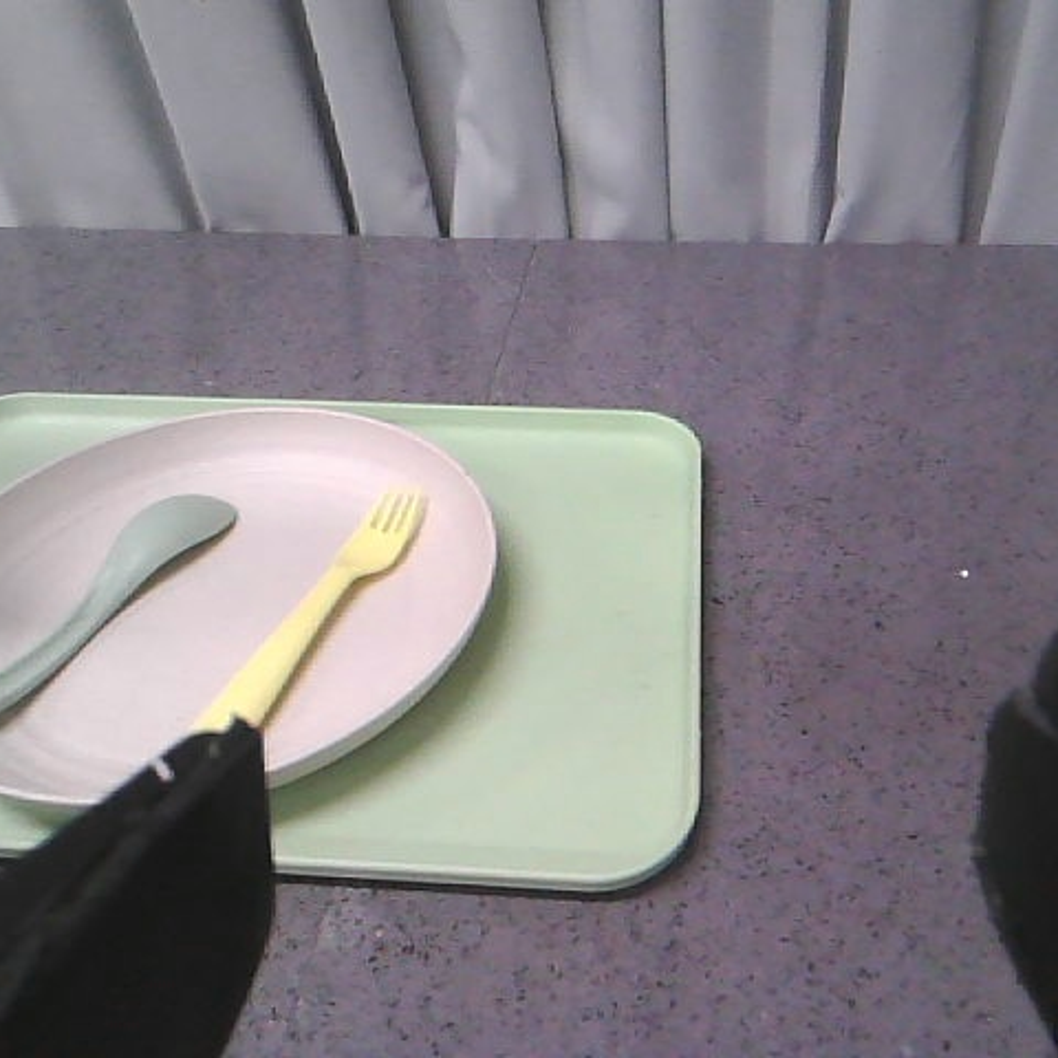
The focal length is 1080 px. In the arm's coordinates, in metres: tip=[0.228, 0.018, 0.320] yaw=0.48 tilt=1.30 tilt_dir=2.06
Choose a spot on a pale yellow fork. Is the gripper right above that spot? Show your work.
Pale yellow fork: pixel (386, 530)
Spot straight below the gripper: below the image
Offset right in the image ~ -0.104 m
Offset up in the image ~ 0.296 m
Image right, in the arm's axes = (cos(yaw), sin(yaw)) = (cos(0.48), sin(0.48)) = (0.887, 0.462)
Image up, in the arm's axes = (-sin(yaw), cos(yaw)) = (-0.462, 0.887)
Move = offset right * image right + offset up * image up = -0.104 * (0.887, 0.462) + 0.296 * (-0.462, 0.887) = (-0.229, 0.215) m
New position = tip + move = (0.228, 0.018) + (-0.229, 0.215) = (-0.001, 0.233) m
Distance to move = sqrt((-0.229)**2 + 0.215**2) = 0.314 m
Lined up (within 0.02 m)? 0.314 >= 0.02, so no
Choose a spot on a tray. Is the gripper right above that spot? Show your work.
Tray: pixel (543, 770)
Spot straight below the gripper: below the image
Offset right in the image ~ -0.032 m
Offset up in the image ~ 0.176 m
Image right, in the arm's axes = (cos(yaw), sin(yaw)) = (cos(0.48), sin(0.48)) = (0.887, 0.462)
Image up, in the arm's axes = (-sin(yaw), cos(yaw)) = (-0.462, 0.887)
Move = offset right * image right + offset up * image up = -0.032 * (0.887, 0.462) + 0.176 * (-0.462, 0.887) = (-0.110, 0.141) m
New position = tip + move = (0.228, 0.018) + (-0.110, 0.141) = (0.118, 0.159) m
Distance to move = sqrt((-0.110)**2 + 0.141**2) = 0.179 m
Lined up (within 0.02 m)? 0.179 >= 0.02, so no
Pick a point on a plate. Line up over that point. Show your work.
Plate: pixel (303, 472)
Spot straight below the gripper: below the image
Offset right in the image ~ -0.149 m
Offset up in the image ~ 0.339 m
Image right, in the arm's axes = (cos(yaw), sin(yaw)) = (cos(0.48), sin(0.48)) = (0.887, 0.462)
Image up, in the arm's axes = (-sin(yaw), cos(yaw)) = (-0.462, 0.887)
Move = offset right * image right + offset up * image up = -0.149 * (0.887, 0.462) + 0.339 * (-0.462, 0.887) = (-0.289, 0.232) m
New position = tip + move = (0.228, 0.018) + (-0.289, 0.232) = (-0.061, 0.250) m
Distance to move = sqrt((-0.289)**2 + 0.232**2) = 0.371 m
Lined up to begin with (within 0.02 m)? 0.371 >= 0.02, so no
